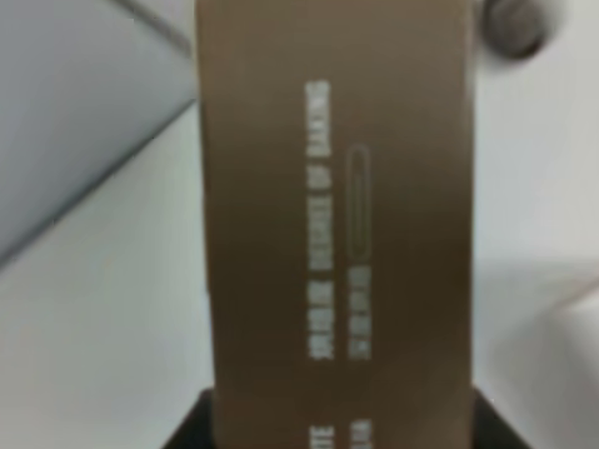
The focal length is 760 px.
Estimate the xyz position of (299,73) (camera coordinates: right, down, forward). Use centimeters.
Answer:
(0.0, -1.6, 8.2)

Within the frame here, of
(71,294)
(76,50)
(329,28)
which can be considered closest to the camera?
(329,28)

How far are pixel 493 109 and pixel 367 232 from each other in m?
0.25

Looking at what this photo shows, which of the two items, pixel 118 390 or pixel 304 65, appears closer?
pixel 304 65

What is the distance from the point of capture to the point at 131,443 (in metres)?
0.35

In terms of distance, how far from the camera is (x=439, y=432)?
0.09 metres

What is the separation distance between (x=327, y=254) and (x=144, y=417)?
291 mm

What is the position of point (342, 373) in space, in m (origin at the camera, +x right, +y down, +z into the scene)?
(0.005, 0.017, 0.087)

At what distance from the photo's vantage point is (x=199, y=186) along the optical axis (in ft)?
1.16

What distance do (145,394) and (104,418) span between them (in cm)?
2.4

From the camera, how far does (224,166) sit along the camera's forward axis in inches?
3.31

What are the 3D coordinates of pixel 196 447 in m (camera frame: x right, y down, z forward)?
(-0.012, 0.027, 0.091)

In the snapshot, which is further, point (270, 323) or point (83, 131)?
point (83, 131)

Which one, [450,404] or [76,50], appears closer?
[450,404]

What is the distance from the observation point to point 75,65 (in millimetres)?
275

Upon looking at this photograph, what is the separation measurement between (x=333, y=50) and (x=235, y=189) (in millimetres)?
18

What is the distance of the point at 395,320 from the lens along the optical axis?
3.37 inches

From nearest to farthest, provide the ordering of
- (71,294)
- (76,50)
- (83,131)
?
(76,50) < (83,131) < (71,294)

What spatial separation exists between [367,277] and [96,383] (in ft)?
0.99

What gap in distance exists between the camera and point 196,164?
14.02 inches

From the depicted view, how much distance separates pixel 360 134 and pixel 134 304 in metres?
0.29

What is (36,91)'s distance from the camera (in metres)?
0.28

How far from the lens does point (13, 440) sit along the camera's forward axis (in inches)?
14.45
